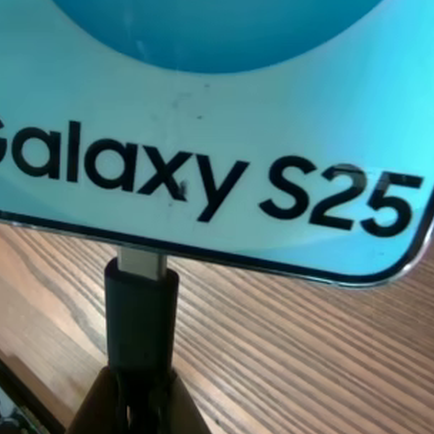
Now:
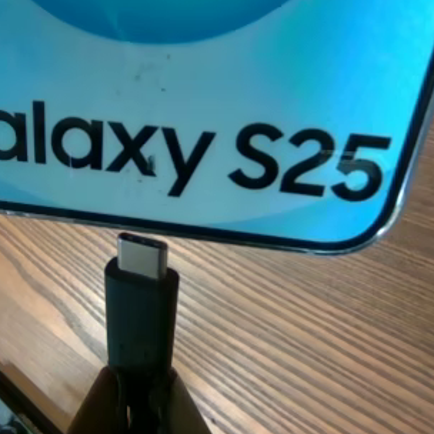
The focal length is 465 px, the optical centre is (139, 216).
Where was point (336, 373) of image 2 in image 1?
[344, 379]
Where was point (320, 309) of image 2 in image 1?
[330, 314]
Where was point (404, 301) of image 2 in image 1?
[417, 310]
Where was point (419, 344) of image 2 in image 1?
[429, 354]
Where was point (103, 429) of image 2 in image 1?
on the gripper
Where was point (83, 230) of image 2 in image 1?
hidden
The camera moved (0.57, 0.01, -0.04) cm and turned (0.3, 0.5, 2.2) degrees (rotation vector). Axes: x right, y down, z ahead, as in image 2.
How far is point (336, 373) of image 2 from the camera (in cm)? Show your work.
In image 1: (344, 379)
Lens distortion: small
Without the rotation = (344, 379) rotated by (-0.3, -0.5, -2.2) degrees = (346, 373)
Disparity in x = 346 − 336 = 10 px
Pixels from centre = 346 − 139 = 207 px
Depth = (focal length × move right − pixels from centre × move ahead) ÷ disparity = (465 × 0.57 − 207 × (-0.04)) ÷ 10 = (265.05 − (-8.28)) ÷ 10 = 273.33 ÷ 10 = 27.3 cm
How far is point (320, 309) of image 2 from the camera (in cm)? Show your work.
In image 1: (330, 314)
Lens distortion: small
Without the rotation = (330, 314) rotated by (-0.3, -0.5, -2.2) degrees = (329, 309)
Disparity in x = 329 − 320 = 9 px, too small to triangulate
Depth by eye ≈ 27.1 cm
